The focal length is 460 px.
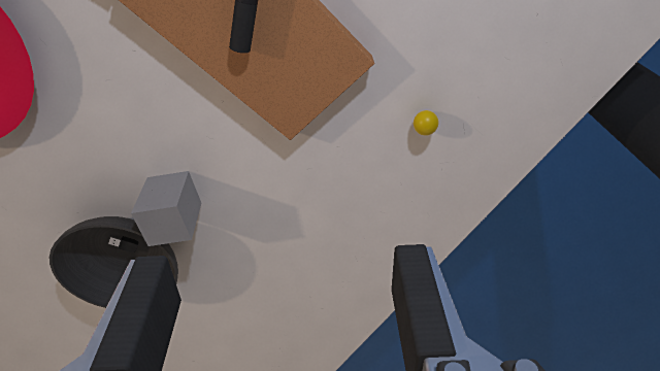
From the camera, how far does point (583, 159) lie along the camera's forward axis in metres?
1.367

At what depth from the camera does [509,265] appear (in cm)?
162.0

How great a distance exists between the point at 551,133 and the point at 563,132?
14 millimetres

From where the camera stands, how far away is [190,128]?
1.582 ft

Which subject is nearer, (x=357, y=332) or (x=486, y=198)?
(x=486, y=198)

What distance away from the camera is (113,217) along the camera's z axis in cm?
51.0

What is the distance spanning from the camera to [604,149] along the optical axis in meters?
1.351

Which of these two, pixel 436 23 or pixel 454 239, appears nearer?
pixel 436 23

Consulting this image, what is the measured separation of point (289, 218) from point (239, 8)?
10.33 inches

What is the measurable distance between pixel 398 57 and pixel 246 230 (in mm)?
273

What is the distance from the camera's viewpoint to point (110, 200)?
53.1 cm

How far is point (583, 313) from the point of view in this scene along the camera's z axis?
1805 mm

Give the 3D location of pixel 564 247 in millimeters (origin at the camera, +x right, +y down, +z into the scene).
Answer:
(799, 212, 1583)

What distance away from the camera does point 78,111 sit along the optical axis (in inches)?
18.29

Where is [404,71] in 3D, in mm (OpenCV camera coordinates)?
(74, -112, 458)

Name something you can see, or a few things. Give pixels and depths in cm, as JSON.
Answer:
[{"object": "plug", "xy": [124, 243], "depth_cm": 55.6}, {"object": "box", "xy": [278, 59], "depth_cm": 42.0}, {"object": "battery", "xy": [242, 25], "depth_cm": 38.3}, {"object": "bowl", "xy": [99, 259], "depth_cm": 57.5}, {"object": "block", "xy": [167, 208], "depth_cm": 46.4}, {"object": "ball", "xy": [426, 123], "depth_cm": 46.6}]

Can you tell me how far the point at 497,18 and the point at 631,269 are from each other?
161.0cm

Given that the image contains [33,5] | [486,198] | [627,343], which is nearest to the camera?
[33,5]
